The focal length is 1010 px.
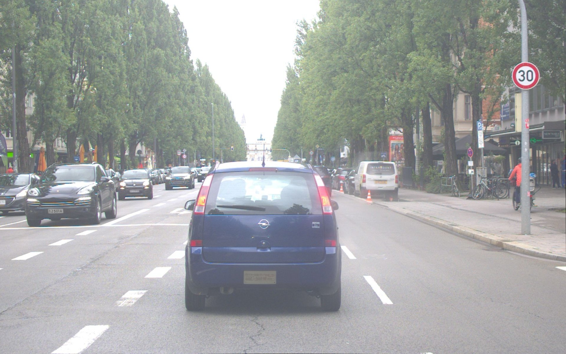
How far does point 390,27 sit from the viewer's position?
62.2 meters

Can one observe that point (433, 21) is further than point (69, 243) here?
Yes

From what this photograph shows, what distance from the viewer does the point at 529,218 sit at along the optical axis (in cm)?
2862

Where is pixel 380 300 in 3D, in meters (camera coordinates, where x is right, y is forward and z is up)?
(1.19, 12.04, -1.50)

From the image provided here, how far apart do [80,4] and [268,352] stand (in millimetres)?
72012

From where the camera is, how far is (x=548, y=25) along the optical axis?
108 feet

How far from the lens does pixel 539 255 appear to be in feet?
58.6

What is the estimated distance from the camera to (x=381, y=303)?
38.9 feet

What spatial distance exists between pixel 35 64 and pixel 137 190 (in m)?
23.1

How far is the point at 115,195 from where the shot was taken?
28684 mm

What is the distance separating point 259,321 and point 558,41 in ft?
76.4

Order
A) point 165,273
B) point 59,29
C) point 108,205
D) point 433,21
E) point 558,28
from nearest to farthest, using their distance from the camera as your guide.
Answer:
point 165,273 → point 108,205 → point 558,28 → point 433,21 → point 59,29

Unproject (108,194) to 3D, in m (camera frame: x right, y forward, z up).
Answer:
(-4.64, 27.14, -0.57)

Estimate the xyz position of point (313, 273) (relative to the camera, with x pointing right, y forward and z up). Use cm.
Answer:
(32, 994, -98)

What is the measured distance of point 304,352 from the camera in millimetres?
8458

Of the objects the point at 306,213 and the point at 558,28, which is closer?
the point at 306,213

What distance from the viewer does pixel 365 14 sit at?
7165cm

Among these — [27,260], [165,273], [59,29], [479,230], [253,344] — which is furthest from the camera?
[59,29]

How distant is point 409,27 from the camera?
61.3 m

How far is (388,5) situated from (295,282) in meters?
54.2

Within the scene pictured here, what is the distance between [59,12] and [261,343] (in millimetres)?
64924

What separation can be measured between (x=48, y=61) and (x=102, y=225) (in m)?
42.5

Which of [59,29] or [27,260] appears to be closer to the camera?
[27,260]
